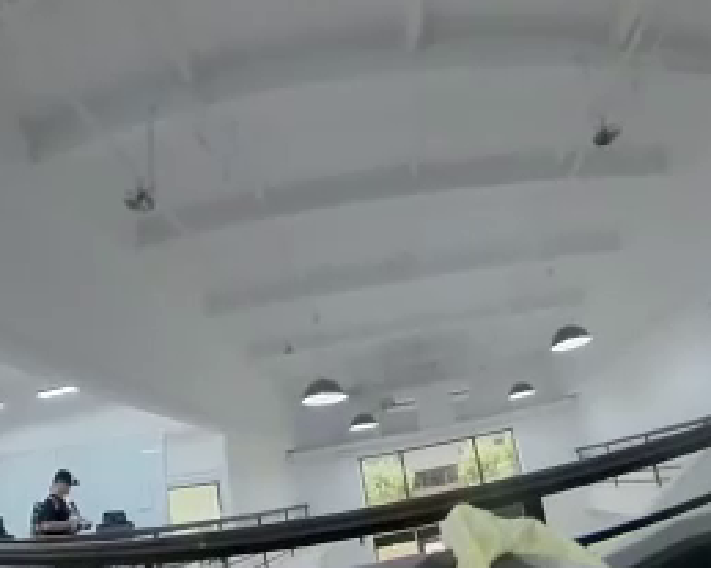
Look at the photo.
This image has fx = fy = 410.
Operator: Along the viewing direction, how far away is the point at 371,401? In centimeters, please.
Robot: 640.8 cm.
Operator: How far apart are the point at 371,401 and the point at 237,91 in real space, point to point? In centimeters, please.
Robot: 490.7 cm.
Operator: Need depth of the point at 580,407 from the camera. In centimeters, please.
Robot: 599.1 cm.
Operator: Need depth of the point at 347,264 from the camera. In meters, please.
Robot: 5.196 m.
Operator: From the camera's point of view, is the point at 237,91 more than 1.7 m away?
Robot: Yes.
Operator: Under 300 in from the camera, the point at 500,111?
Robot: Yes.
